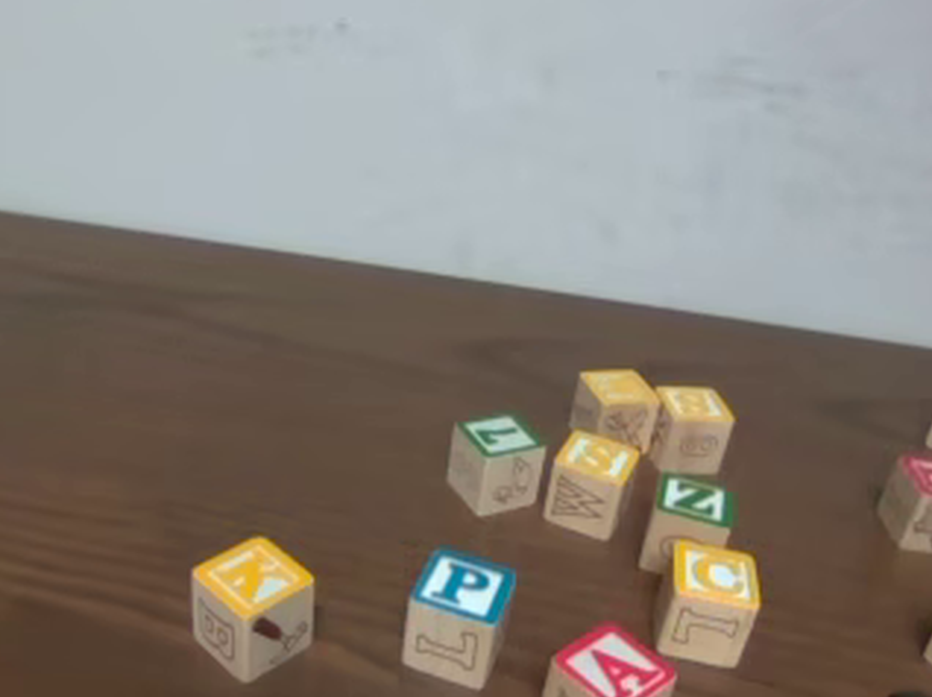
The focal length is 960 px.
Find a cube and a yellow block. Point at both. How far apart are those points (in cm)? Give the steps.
Cube: pixel (611, 677), depth ≈ 29.2 cm
Yellow block: pixel (253, 572), depth ≈ 31.7 cm
Offset in the image plane ≈ 11.7 cm
Depth offset = 31.7 − 29.2 = 2.5 cm
Distance = √(offset in the image plane² + depth offset²) = √(11.7² + 2.5²) = 12.0 cm
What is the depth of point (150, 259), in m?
0.61
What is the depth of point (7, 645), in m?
0.32
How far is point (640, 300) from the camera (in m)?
0.62
